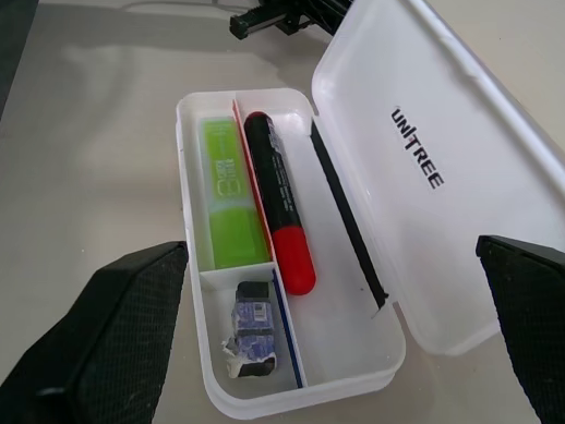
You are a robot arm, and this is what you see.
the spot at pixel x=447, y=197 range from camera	18.3 centimetres
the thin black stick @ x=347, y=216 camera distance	23.6 centimetres
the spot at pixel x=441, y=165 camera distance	18.6 centimetres
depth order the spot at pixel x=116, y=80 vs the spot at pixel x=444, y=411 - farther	the spot at pixel x=116, y=80
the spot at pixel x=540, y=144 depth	14.9 centimetres
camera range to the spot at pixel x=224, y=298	20.4 centimetres
